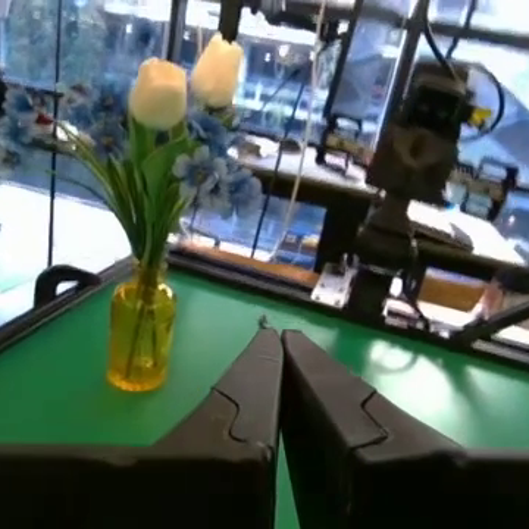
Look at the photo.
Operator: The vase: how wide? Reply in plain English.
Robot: Width-wise, the vase comes in at 0.061 meters.
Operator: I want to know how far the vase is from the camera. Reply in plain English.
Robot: The vase lies at roughly 0.462 meters from the camera.
